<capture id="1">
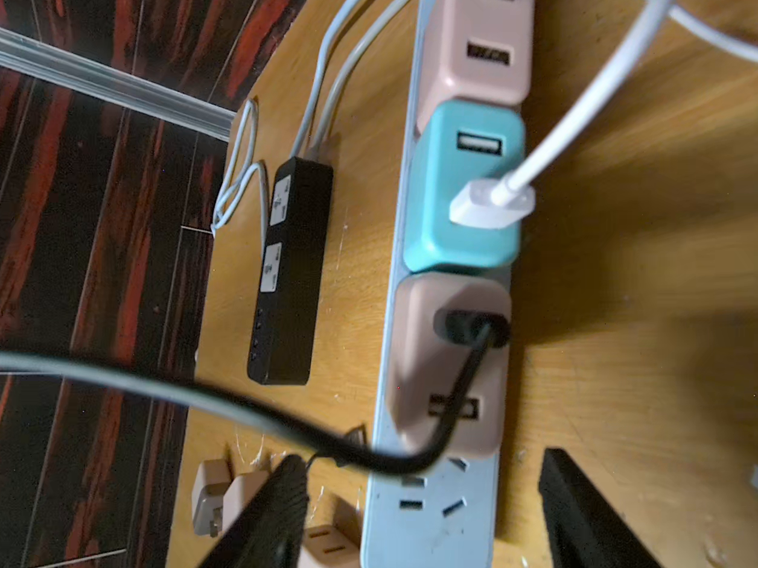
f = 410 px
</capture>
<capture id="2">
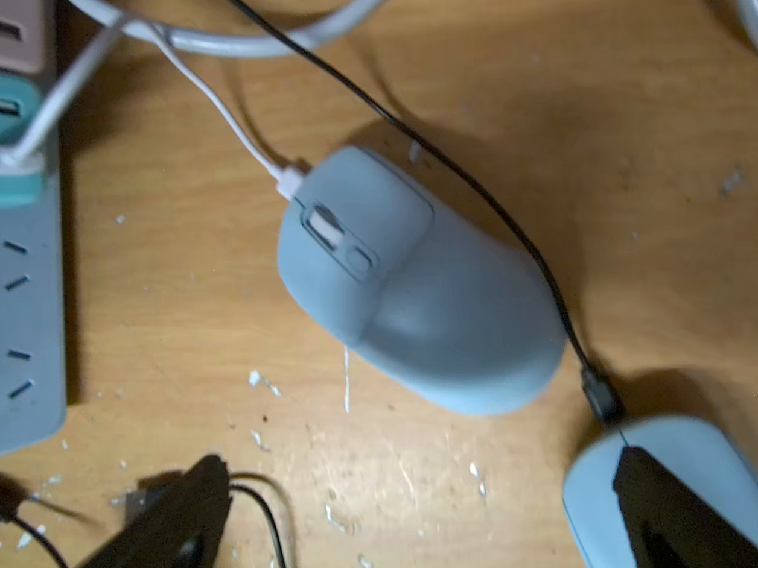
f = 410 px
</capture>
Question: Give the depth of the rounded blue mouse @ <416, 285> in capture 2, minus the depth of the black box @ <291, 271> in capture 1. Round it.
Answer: -7 inches

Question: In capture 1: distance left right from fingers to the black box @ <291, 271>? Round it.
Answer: 4 inches to the left

